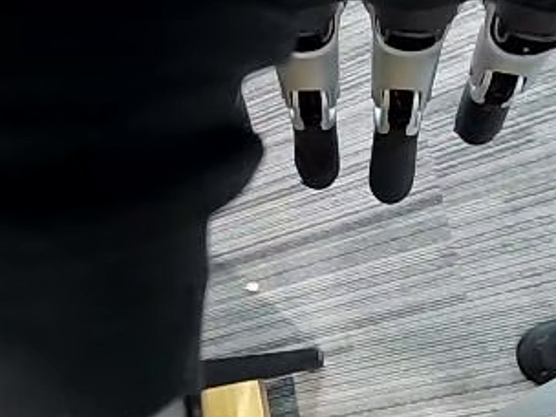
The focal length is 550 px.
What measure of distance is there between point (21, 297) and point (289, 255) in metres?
0.603

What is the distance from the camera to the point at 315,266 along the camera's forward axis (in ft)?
2.076

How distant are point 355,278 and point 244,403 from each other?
0.174 m

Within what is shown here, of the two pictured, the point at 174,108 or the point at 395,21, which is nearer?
the point at 174,108

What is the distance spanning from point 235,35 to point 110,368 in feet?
0.115

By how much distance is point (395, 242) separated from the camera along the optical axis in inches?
23.14

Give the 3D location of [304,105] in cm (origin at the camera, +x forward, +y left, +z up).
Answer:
(15.1, -0.7, 2.8)

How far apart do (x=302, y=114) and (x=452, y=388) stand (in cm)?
46.6

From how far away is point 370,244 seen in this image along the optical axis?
60.3 cm

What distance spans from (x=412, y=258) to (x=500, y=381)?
0.151 m

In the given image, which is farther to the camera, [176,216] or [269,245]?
[269,245]

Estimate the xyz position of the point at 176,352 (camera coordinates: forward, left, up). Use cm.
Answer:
(6.3, 1.1, -1.6)

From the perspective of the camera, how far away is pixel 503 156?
1.779ft

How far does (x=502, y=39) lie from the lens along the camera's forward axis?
0.123 metres

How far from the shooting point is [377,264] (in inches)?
23.44

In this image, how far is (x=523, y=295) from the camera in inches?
20.23

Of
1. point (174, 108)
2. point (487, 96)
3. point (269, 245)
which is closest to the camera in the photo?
point (174, 108)

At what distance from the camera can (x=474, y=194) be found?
21.73 inches

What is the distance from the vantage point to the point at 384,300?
586mm

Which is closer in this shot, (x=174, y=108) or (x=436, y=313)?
(x=174, y=108)

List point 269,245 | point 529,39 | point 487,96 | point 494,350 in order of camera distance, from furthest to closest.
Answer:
point 269,245
point 494,350
point 487,96
point 529,39

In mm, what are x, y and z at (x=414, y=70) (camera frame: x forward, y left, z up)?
(136, -34, 35)

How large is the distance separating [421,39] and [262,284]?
0.557 metres
